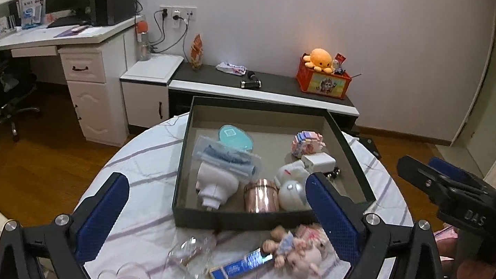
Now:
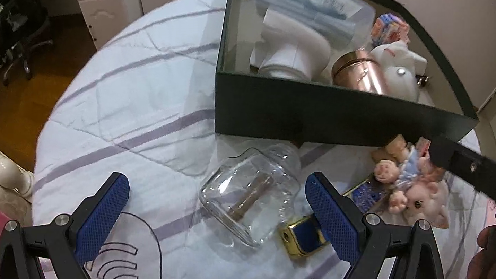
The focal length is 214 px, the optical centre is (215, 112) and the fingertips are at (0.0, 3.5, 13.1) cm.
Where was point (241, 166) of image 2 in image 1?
[186, 244]
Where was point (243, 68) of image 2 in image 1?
[192, 190]
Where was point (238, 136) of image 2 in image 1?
[188, 228]
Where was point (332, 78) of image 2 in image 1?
[243, 195]
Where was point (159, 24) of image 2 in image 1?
[142, 153]
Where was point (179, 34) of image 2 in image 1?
[155, 163]
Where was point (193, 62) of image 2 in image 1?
[163, 185]
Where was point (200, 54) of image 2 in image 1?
[168, 179]
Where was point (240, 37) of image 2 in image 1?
[192, 166]
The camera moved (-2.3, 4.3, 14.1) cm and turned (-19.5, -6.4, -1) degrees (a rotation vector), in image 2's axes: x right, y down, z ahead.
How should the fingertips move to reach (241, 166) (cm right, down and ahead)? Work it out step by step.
Same point in image 1: (186, 244)
Lens distortion: too large to triangulate
Depth by eye ≈ 12.0 cm
Right of the camera = (x - centre x) × depth / focal length = (241 - 215) × 12.0 / 214 = 1.5 cm
Down from the camera = (y - centre y) × depth / focal length = (166 - 112) × 12.0 / 214 = 3.0 cm
Offset = (right, down, depth) - fingertips = (1.5, 3.0, 12.0) - (0.0, 3.5, 13.1) = (1.5, -0.5, -1.1) cm
Between the fingers? yes
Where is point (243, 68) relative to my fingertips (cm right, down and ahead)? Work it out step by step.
Same point in image 1: (192, 190)
Lens distortion: too large to triangulate
Depth by eye ≈ 17.3 cm
Right of the camera = (x - centre x) × depth / focal length = (243 - 215) × 17.3 / 214 = 2.3 cm
Down from the camera = (y - centre y) × depth / focal length = (68 - 112) × 17.3 / 214 = -3.6 cm
Offset = (right, down, depth) - fingertips = (2.3, -3.6, 17.3) - (0.0, 3.5, 13.1) = (2.3, -7.1, 4.2) cm
Between the fingers? no
